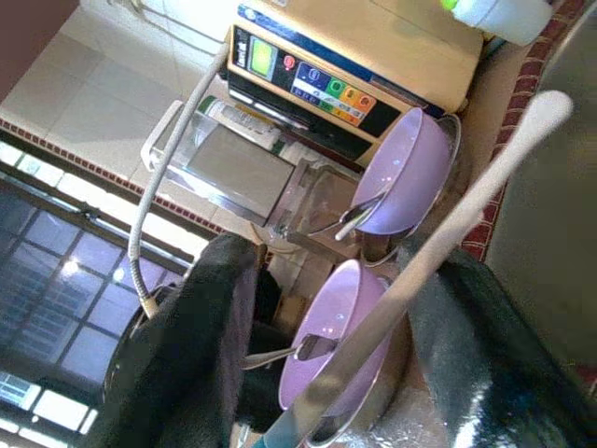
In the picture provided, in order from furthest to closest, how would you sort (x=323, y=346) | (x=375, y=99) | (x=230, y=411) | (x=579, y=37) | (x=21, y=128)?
(x=21, y=128)
(x=375, y=99)
(x=579, y=37)
(x=323, y=346)
(x=230, y=411)

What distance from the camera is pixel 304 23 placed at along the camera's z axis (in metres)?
0.385

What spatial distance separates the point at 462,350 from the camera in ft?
0.215

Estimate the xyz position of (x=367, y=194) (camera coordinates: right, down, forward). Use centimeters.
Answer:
(8.7, -3.0, 45.7)

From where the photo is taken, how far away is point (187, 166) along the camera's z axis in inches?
21.44

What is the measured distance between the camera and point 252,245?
9.3cm

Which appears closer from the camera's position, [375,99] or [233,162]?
[375,99]

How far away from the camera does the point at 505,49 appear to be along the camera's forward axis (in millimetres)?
404

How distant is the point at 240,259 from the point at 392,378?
24.5 centimetres

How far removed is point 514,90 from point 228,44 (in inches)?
13.58

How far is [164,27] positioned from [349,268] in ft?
2.440

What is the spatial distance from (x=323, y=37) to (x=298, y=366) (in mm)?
337

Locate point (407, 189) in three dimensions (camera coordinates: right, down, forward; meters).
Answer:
(0.100, -0.027, 0.340)

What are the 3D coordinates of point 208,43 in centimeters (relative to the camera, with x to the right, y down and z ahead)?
(-18.9, -37.5, 79.7)

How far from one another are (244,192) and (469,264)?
485 mm

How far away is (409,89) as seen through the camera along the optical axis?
39.8 centimetres

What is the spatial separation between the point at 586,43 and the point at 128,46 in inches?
40.77

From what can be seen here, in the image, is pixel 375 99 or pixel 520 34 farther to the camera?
pixel 375 99

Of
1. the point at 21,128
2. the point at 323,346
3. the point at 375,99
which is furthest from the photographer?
the point at 21,128

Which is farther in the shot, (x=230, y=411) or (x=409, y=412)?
(x=409, y=412)

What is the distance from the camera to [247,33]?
0.426 metres

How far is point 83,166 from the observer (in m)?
1.148

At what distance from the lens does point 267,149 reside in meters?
0.571
